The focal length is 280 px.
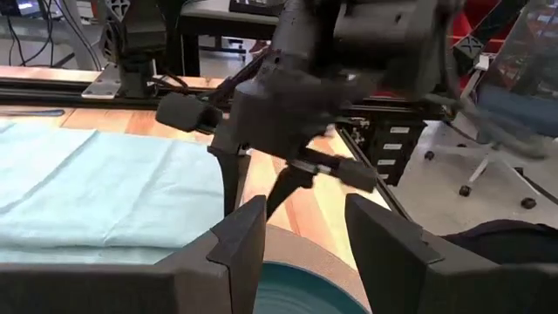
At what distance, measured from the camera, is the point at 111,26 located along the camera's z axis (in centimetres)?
42.6

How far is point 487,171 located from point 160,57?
2.310 metres

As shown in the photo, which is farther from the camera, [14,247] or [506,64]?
[506,64]

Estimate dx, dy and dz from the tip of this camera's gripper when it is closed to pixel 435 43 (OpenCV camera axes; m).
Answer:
(0.088, -0.093, 0.069)

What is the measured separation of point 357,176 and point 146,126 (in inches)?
14.70

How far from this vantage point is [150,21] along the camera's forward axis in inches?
16.97

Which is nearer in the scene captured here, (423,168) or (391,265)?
(391,265)

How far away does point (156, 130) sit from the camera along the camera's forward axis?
45.4 centimetres

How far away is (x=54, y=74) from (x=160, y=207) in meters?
0.469

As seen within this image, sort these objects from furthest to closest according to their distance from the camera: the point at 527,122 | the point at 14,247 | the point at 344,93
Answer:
1. the point at 527,122
2. the point at 14,247
3. the point at 344,93

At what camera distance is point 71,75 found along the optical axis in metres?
0.576

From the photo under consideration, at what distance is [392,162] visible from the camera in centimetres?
67.5

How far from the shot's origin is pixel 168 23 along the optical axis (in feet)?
2.380

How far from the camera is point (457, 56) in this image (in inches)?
23.49

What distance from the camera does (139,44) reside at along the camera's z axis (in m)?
0.437

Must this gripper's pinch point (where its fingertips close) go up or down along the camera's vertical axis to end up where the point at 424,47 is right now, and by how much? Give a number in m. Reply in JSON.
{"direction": "up", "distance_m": 0.086}

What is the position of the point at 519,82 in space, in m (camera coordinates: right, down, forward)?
(1.450, -0.473, 1.702)

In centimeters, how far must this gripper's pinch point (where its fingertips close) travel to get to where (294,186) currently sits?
12.1

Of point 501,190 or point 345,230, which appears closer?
point 345,230

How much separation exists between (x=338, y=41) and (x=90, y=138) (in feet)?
1.281

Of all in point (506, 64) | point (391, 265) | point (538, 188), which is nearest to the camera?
point (391, 265)

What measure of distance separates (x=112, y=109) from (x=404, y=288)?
21.56 inches

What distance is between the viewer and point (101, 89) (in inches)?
19.60

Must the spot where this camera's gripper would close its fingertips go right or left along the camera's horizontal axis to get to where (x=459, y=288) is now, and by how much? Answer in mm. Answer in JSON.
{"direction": "right", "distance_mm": 21}

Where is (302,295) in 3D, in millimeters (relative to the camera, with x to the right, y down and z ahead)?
(18, 114, 237)

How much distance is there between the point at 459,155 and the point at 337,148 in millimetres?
2118

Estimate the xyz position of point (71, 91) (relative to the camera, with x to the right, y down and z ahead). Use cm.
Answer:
(-37.6, -12.3, 49.9)
